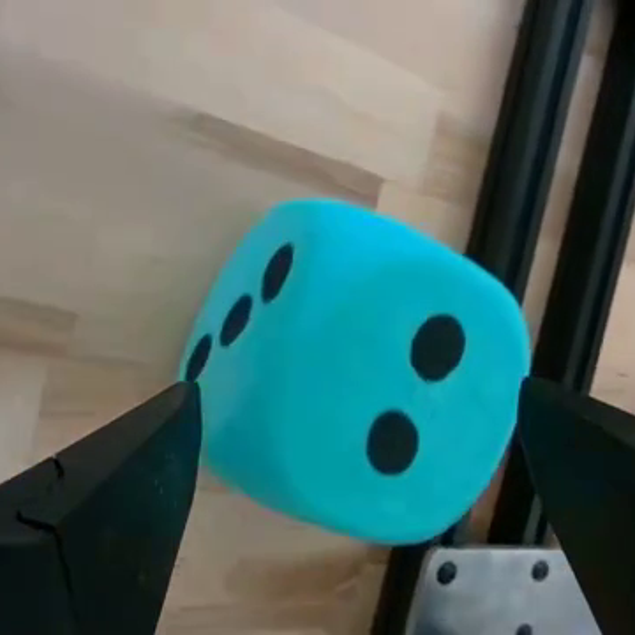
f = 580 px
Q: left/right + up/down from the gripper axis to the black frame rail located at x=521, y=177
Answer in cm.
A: Go 7.4 cm to the right and 2.5 cm up.
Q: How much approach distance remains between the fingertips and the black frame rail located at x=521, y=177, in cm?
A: Still 15.0 cm.
